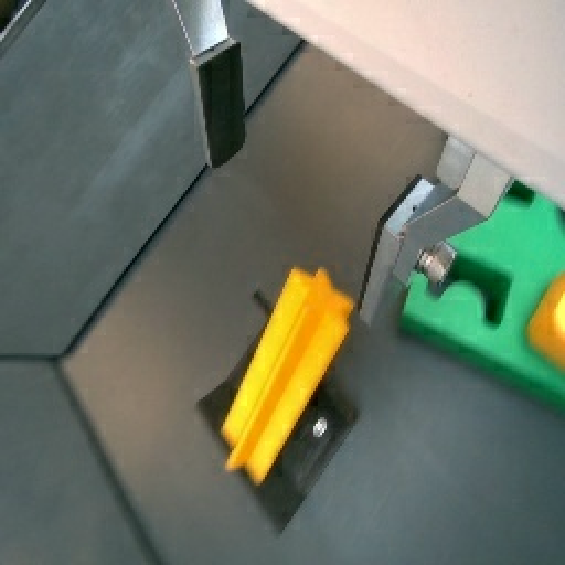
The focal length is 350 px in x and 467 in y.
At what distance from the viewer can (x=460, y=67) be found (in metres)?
0.069

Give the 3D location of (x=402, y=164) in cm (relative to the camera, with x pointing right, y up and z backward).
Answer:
(14.2, 9.9, -38.4)

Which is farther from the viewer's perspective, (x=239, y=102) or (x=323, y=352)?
(x=323, y=352)

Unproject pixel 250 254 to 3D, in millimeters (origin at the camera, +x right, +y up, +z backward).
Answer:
(-30, 24, -402)

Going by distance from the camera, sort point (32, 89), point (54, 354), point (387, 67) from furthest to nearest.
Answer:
point (54, 354) → point (32, 89) → point (387, 67)

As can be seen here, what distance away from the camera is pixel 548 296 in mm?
255

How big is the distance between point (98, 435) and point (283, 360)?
0.270 metres

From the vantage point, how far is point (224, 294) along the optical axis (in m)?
0.399

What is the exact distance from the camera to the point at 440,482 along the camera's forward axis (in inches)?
12.30

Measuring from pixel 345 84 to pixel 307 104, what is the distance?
49mm

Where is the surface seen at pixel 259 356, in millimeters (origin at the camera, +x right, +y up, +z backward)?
(-14, -47, -290)

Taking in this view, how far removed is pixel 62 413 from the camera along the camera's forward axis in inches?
15.68

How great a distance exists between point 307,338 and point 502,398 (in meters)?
0.202

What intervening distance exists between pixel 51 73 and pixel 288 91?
0.267 meters

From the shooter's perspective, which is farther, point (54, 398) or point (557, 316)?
point (54, 398)

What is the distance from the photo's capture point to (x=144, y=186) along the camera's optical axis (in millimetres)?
416

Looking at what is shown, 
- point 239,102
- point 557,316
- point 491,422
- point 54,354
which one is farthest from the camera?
point 54,354

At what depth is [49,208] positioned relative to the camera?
391 millimetres

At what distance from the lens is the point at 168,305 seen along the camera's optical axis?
1.350 ft

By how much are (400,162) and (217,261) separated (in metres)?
0.226

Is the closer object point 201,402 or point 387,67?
point 387,67

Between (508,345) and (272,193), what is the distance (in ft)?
0.867

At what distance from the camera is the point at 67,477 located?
363 millimetres
